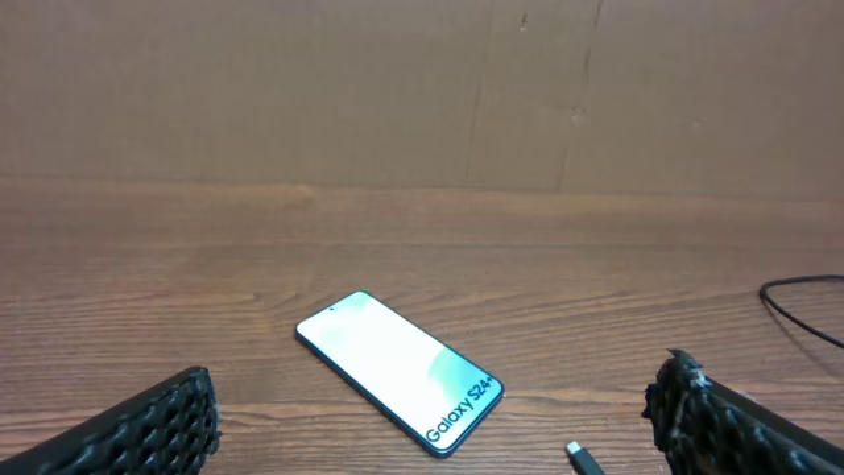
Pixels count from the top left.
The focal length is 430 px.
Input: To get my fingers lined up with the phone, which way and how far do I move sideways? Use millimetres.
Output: Right by 5 mm
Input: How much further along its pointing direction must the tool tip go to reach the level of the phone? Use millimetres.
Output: 150 mm
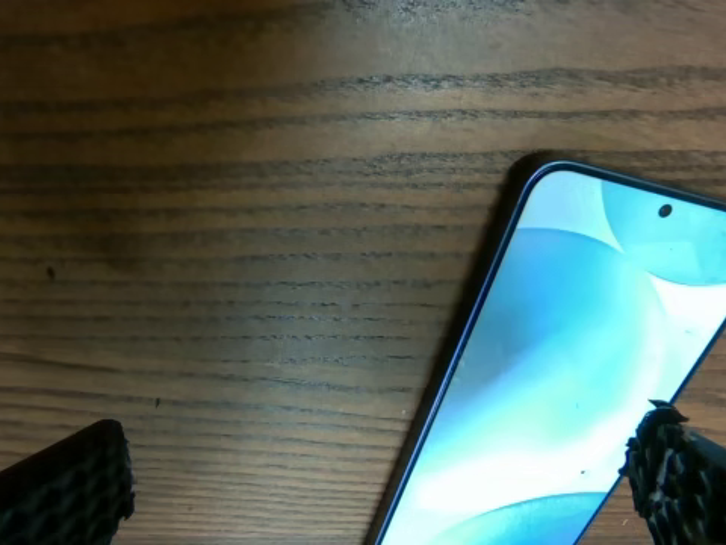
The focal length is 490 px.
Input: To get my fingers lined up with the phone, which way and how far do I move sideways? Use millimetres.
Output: Right by 67 mm
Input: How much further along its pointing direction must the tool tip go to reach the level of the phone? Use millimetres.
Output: 42 mm
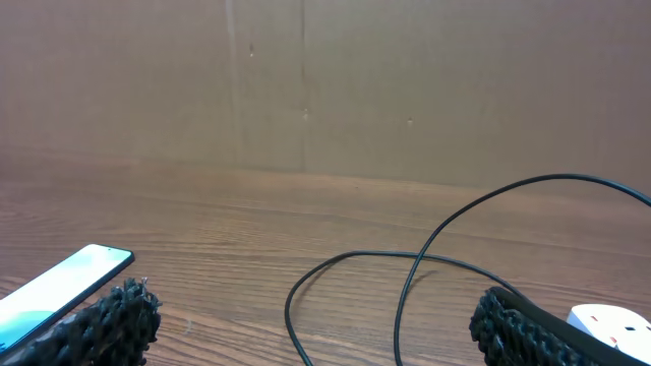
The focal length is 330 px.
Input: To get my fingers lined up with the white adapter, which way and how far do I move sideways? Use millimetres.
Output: Right by 258 mm
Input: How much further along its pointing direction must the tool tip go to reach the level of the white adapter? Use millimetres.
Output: 144 mm
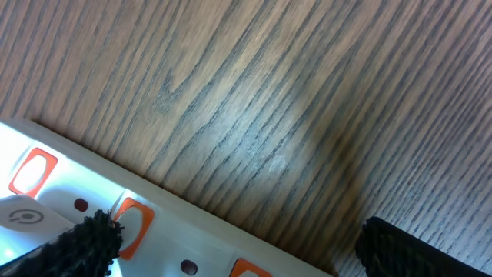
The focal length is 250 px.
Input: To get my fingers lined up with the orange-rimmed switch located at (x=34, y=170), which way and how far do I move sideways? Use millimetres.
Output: Left by 96 mm
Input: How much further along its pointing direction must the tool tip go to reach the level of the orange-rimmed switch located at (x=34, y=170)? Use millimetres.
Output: 25 mm
